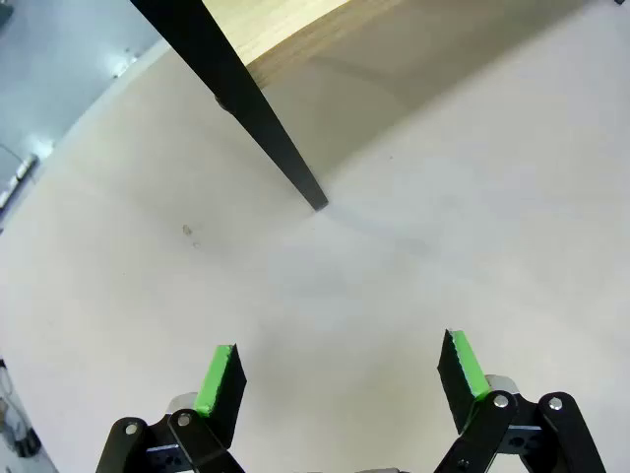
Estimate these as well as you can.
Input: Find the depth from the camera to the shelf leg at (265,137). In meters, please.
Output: 0.123 m.
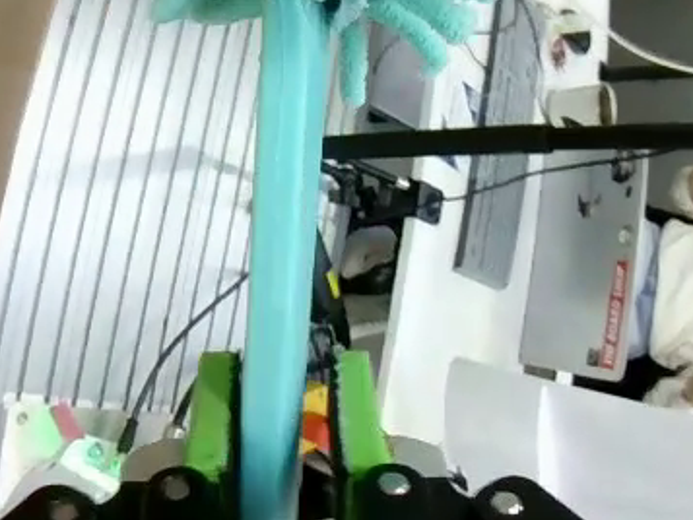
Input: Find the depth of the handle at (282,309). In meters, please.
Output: 0.117 m.
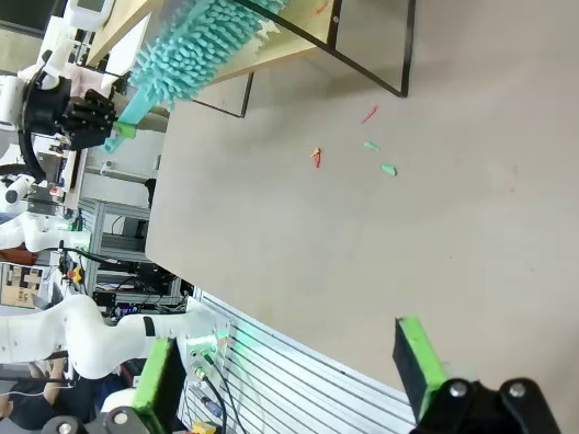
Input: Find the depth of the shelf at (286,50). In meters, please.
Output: 0.456 m.
